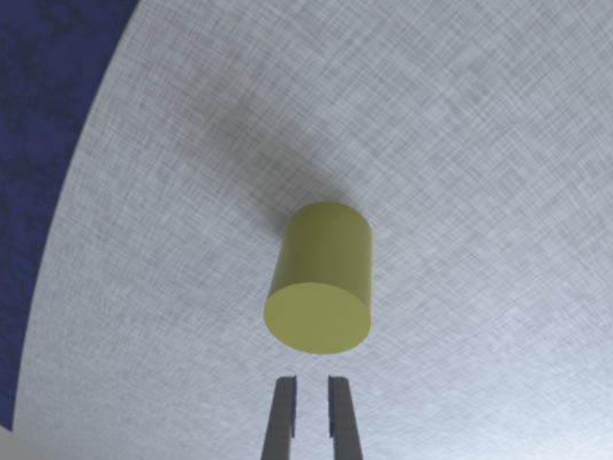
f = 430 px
Measured from the camera, the cylinder seen at (322, 280) is 0.181 m away.
The photo places point (502, 19) at a depth of 0.160 m.
The offset in depth of point (10, 351) relative to point (103, 181) is 1.839 m.
